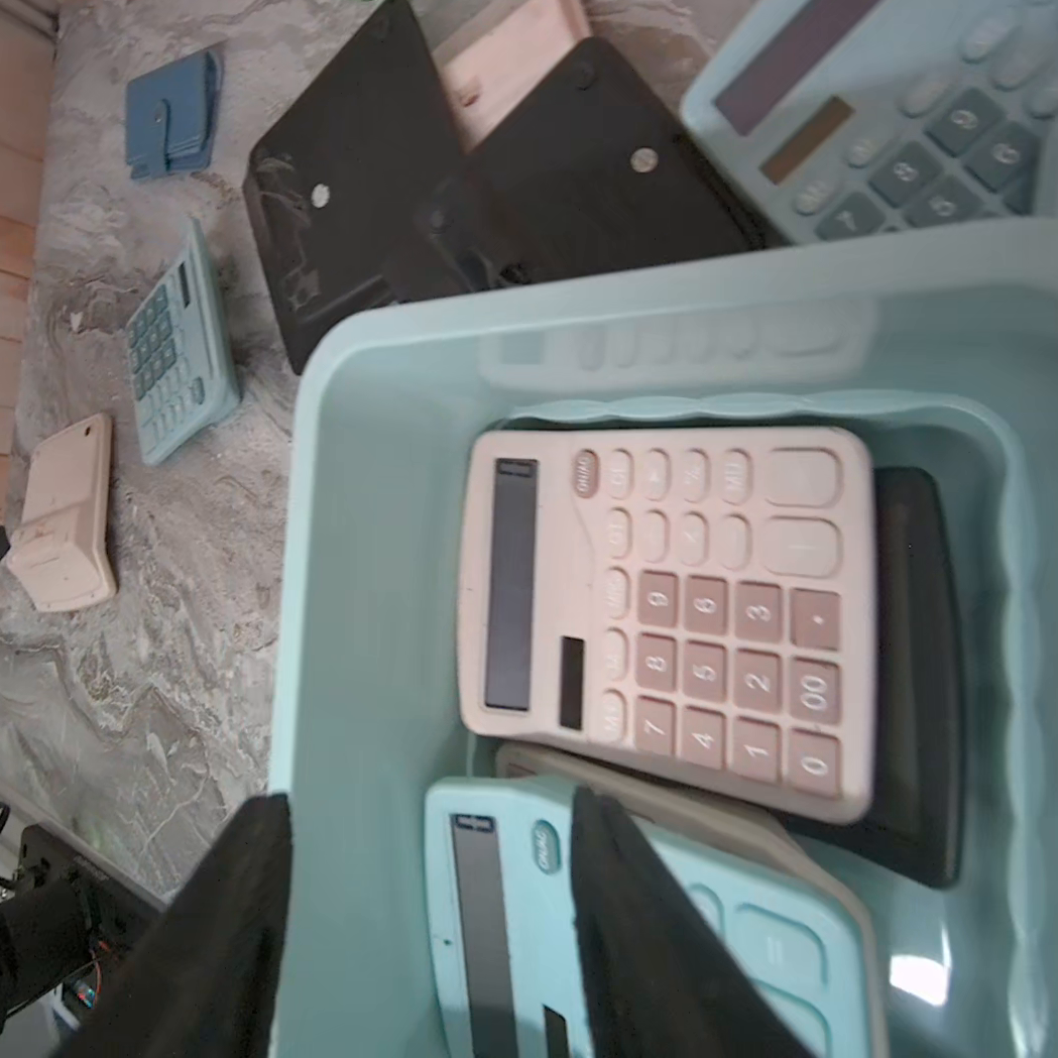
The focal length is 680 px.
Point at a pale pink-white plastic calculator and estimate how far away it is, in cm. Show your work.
Pixel: (666, 639)
Edge pixels: (457, 624), (874, 624)
Apparent size = 874 - 457 = 417 px
True size ≈ 14.8 cm
Depth = focal length * true size / apparent size = 680 * 14.8 / 417 = 24.1 cm
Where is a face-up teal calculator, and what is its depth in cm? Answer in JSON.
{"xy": [174, 333], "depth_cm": 49.9}
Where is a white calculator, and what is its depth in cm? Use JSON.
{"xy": [961, 9], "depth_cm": 23.4}
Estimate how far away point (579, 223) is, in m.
0.29
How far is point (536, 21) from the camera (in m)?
0.32
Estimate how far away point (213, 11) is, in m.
0.54
